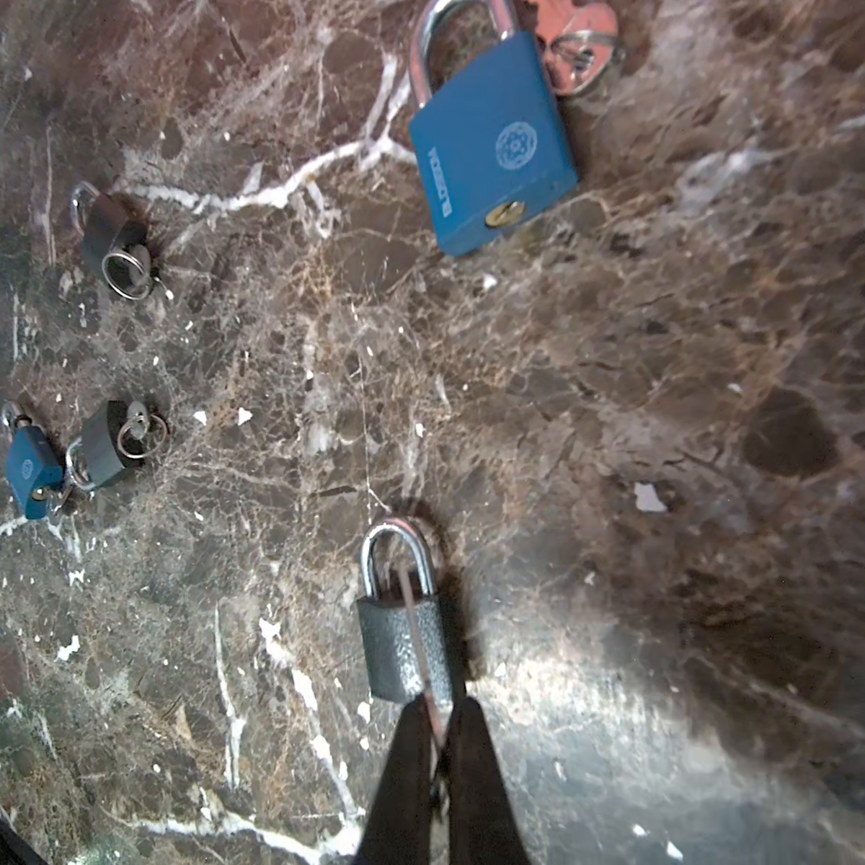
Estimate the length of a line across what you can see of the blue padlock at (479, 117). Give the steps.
Physical size ~ 3.8 cm
Endpoints: (411, 136), (554, 97)
Apparent size = sqrt((554 - 411)**2 + (136 - 97)**2) = 148 px
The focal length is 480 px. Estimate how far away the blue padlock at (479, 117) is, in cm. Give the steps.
Depth = focal length * physical size / apparent size = 480 * 3.8 / 148 = 12.3 cm
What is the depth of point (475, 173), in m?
0.12
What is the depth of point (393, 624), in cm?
14.2
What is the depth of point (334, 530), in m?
0.17
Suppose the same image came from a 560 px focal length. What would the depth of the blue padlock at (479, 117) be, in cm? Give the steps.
Depth = focal length * physical size / apparent size = 560 * 3.8 / 148 = 14.4 cm
